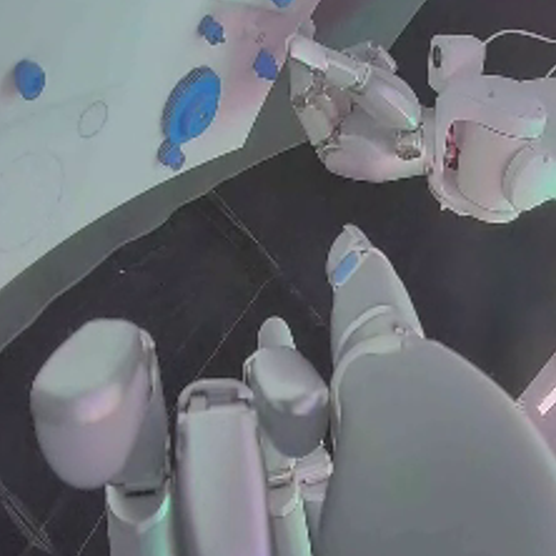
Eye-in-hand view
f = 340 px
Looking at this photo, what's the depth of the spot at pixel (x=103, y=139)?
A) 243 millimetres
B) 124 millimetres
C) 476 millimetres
A)
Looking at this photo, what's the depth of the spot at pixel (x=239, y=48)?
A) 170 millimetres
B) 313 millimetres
B)
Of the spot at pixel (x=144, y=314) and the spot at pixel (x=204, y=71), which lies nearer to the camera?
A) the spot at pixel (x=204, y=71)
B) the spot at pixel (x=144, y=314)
A)
